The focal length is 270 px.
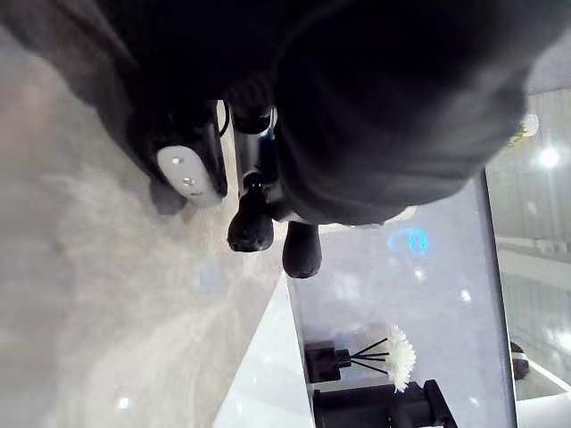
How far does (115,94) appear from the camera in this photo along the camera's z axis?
7.8cm

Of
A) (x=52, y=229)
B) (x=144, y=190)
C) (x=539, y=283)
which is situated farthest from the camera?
(x=539, y=283)

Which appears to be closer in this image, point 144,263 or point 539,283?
point 144,263

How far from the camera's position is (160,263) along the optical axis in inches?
3.83

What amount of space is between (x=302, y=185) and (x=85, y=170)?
5.7cm

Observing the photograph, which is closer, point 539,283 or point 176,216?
point 176,216

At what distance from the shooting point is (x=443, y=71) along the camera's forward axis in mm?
43

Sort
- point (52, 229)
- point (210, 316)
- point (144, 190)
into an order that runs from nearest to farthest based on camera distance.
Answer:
1. point (52, 229)
2. point (144, 190)
3. point (210, 316)

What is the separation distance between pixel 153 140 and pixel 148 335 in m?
0.062

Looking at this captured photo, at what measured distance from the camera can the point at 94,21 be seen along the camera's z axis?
0.226 feet

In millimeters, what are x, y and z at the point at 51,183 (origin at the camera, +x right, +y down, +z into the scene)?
(-56, -9, 61)

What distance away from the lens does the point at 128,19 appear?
0.066 meters

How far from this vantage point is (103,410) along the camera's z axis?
67mm

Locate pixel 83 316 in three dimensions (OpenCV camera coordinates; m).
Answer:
(-0.052, 0.023, 0.066)

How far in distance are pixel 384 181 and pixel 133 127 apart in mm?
78

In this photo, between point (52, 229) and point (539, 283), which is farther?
point (539, 283)

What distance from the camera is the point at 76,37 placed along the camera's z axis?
66 mm

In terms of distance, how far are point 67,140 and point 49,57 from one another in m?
0.019

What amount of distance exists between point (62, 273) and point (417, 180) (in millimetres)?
85

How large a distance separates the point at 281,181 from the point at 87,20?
6.4 centimetres

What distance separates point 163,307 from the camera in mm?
96

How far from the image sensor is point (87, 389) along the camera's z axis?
0.063 metres

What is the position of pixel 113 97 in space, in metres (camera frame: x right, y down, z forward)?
(-0.053, -0.036, 0.078)
